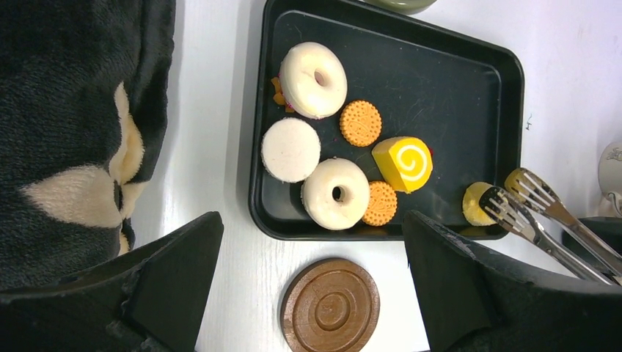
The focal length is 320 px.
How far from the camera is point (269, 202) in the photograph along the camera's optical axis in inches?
12.16

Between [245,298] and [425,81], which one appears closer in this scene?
[245,298]

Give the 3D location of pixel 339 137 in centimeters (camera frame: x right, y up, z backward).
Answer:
(2.4, 4.2, -33.4)

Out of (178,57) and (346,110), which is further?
(346,110)

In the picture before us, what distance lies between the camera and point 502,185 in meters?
0.41

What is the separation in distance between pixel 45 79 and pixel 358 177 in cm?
24.2

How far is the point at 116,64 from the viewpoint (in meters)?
0.17

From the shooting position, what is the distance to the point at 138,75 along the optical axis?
0.683 ft

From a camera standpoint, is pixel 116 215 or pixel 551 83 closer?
pixel 116 215

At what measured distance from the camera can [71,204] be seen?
135mm

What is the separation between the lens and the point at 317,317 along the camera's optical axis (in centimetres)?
32.3

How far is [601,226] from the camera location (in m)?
0.43

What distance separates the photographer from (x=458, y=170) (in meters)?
0.40

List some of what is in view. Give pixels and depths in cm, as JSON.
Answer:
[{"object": "yellow roll cake", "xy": [403, 163], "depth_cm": 32.5}]

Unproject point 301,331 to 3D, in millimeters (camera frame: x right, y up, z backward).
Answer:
(-15, -154, -313)

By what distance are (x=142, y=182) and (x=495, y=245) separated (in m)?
0.43

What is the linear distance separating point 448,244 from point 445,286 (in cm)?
1.4

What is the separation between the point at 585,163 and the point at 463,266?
559 millimetres
